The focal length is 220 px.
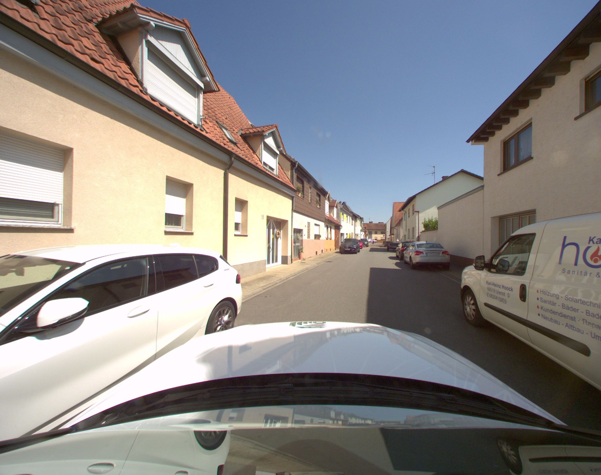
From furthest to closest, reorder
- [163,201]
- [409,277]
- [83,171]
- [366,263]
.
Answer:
[366,263] → [409,277] → [163,201] → [83,171]

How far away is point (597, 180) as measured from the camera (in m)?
4.91

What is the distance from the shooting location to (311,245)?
58.6 ft

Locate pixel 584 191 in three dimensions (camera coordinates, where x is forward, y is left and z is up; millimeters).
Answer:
(5227, -6493, 1026)

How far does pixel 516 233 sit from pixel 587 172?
14.7 feet

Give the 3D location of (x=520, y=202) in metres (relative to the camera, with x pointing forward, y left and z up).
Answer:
(7.45, -7.16, 1.10)

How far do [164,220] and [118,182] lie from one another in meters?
1.20

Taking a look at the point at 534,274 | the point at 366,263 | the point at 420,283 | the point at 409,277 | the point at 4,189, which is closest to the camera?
the point at 534,274

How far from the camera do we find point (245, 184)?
28.1 ft

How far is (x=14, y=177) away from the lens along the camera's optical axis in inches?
128

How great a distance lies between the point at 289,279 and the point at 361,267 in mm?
4690

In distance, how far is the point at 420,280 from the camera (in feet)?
27.5

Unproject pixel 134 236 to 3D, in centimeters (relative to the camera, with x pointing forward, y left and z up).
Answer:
(462, 350, 0)

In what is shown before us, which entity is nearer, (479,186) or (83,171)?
(83,171)

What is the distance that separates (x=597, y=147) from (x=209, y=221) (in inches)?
374

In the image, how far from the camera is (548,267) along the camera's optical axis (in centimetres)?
236

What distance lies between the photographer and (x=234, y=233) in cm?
790

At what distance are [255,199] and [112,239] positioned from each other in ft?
18.1

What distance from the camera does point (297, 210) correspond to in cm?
1433

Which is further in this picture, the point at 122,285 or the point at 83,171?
the point at 83,171

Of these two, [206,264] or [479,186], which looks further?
[479,186]

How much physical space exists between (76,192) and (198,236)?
2781 millimetres

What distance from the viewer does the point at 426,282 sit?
8022 millimetres
